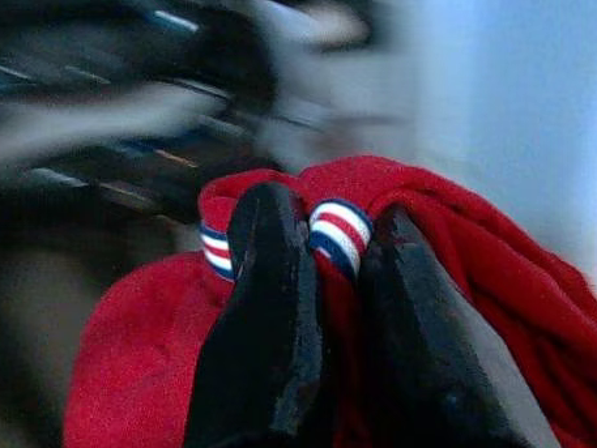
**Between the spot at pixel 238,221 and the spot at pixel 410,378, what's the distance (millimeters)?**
41 mm

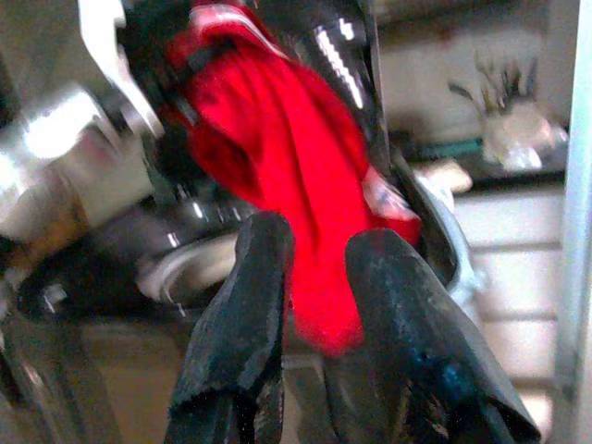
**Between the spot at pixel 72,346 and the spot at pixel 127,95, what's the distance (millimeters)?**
313 mm

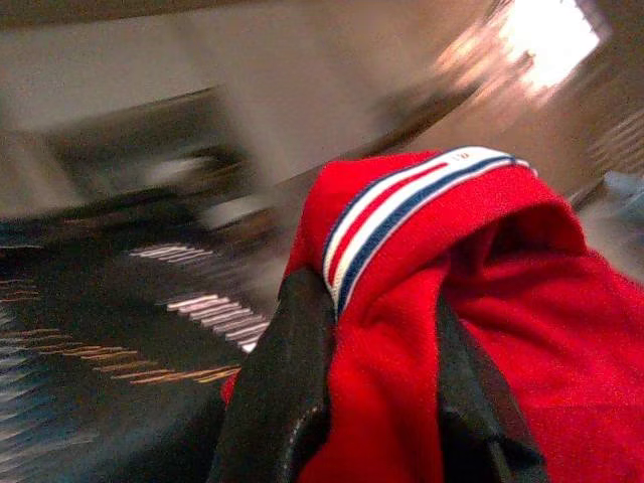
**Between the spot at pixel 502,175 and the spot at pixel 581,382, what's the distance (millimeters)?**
47 mm

